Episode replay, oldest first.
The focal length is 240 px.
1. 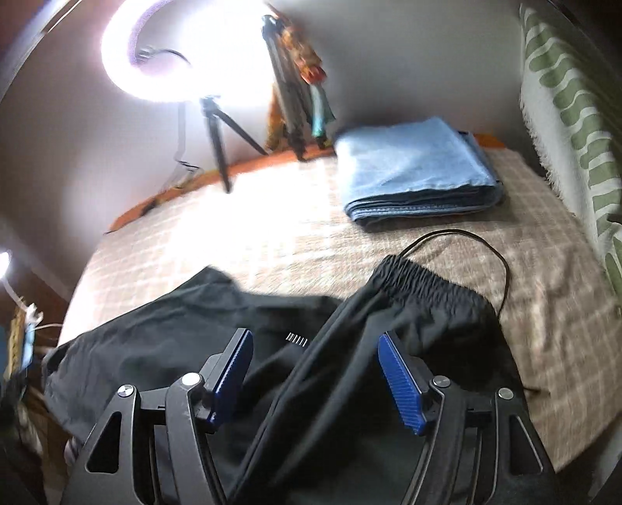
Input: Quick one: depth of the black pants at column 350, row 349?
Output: about 186mm
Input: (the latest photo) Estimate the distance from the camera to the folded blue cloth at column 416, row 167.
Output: about 300mm
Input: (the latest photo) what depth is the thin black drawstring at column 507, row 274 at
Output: about 209mm
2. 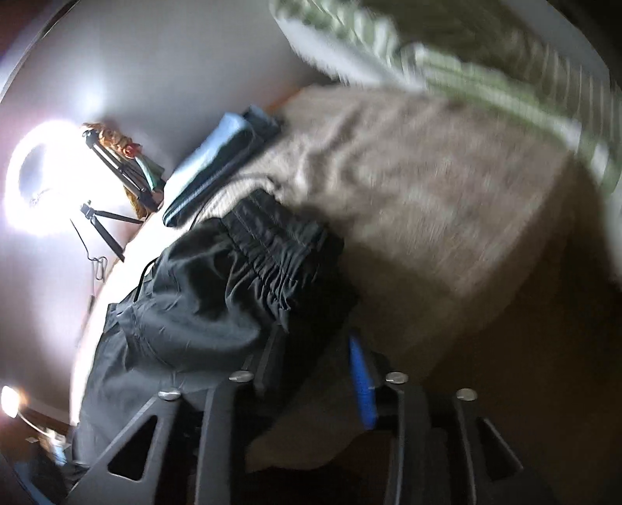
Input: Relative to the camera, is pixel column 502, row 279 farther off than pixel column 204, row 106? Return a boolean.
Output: false
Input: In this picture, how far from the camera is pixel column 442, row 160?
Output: about 168mm
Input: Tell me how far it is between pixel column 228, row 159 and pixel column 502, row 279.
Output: about 379mm
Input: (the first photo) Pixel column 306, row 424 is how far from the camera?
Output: about 161mm
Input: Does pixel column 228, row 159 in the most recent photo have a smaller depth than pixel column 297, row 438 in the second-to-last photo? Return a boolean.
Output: false
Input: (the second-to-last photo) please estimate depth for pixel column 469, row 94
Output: about 320mm
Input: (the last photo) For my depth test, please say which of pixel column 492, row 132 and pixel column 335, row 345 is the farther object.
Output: pixel column 492, row 132
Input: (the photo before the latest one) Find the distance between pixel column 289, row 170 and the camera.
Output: about 429mm
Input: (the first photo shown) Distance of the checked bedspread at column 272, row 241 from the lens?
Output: about 322mm
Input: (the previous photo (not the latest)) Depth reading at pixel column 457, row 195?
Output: about 257mm
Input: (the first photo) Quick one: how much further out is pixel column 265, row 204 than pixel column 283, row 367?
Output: about 187mm
